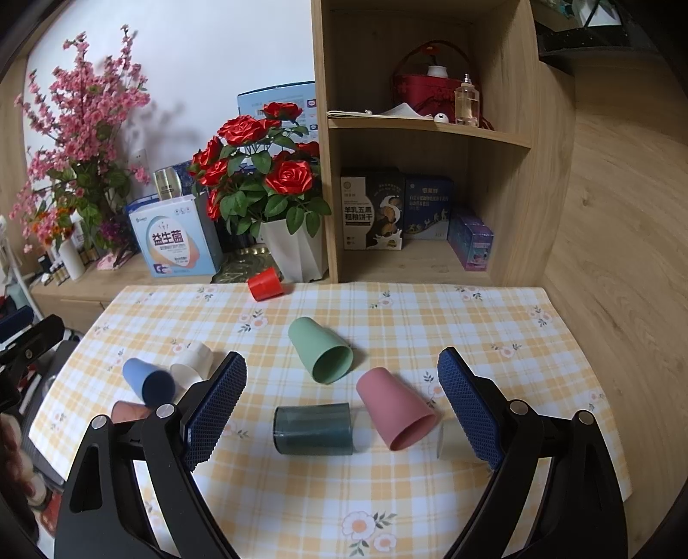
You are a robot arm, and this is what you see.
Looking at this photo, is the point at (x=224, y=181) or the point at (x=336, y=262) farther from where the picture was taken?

Farther: the point at (x=336, y=262)

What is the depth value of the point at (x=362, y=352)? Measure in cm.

Maybe 43.6 centimetres.

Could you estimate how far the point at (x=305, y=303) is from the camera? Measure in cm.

Looks like 55.3 centimetres.

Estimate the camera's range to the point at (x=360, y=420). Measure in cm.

Around 33.4 centimetres.

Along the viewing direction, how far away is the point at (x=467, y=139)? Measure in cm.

Roughly 67.2 centimetres from the viewpoint.

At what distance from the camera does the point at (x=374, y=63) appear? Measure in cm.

About 55.3 centimetres.

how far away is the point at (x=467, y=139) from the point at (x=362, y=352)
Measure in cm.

Just about 71.6 centimetres.

